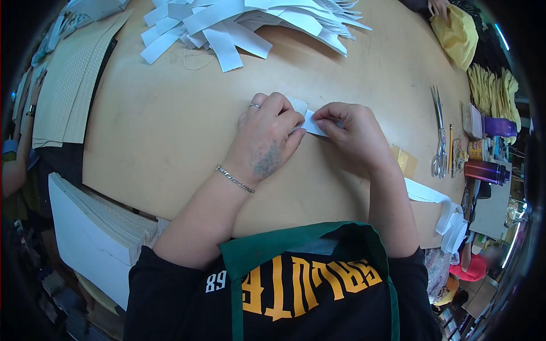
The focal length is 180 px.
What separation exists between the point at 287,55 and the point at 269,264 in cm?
28.8

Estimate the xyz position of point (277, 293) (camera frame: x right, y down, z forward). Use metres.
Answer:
(0.006, 0.127, 0.155)

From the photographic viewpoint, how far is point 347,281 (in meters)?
0.162

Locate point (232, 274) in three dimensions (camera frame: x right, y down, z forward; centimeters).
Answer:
(-3.8, 9.9, 15.0)

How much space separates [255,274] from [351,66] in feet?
1.113

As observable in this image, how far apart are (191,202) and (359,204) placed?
0.268 meters

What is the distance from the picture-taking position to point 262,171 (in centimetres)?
19.6

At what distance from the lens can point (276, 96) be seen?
191 mm

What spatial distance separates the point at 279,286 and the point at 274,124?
0.176 meters

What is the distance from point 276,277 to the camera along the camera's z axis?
17.3 centimetres

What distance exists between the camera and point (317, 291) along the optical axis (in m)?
0.169

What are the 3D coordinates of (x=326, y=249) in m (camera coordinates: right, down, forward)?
(0.095, 0.131, 0.273)

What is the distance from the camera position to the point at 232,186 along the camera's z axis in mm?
198

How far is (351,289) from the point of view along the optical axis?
151mm

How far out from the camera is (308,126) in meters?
0.243

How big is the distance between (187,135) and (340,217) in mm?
271

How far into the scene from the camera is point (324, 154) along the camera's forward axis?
25.9cm

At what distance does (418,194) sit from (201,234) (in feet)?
1.458
